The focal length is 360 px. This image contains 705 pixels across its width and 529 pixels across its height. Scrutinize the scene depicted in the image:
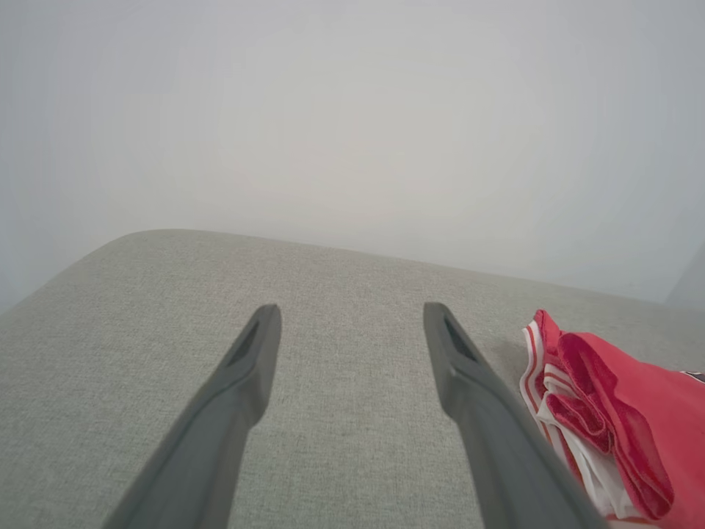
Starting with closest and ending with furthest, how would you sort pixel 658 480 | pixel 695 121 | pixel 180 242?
pixel 658 480 < pixel 180 242 < pixel 695 121

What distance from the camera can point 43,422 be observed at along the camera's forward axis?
211mm

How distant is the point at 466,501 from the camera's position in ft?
0.66

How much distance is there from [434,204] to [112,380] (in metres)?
0.55

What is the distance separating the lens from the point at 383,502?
198 millimetres

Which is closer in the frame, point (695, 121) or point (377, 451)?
point (377, 451)

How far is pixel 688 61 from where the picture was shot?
52.8 cm

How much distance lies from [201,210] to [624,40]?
0.74 m

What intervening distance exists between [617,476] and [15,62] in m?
0.89

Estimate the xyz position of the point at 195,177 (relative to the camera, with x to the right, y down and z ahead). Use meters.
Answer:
(-0.278, -0.154, 0.639)

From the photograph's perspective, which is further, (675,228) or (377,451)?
(675,228)

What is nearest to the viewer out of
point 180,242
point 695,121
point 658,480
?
point 658,480

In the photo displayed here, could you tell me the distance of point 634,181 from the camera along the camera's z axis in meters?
0.63

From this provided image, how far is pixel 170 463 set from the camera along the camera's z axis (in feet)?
0.20

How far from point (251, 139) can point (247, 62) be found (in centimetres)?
11.8

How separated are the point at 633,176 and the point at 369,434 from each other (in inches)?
26.98

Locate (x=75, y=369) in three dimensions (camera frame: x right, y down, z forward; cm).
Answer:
(-18.8, 7.1, 24.5)

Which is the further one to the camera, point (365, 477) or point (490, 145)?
point (490, 145)

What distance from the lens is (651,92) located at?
553 millimetres

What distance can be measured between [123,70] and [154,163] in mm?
149

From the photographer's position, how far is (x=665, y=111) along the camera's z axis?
56.8 cm

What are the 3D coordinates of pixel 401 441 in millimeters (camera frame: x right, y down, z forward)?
(30, 110, 226)

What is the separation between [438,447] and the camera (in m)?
0.23
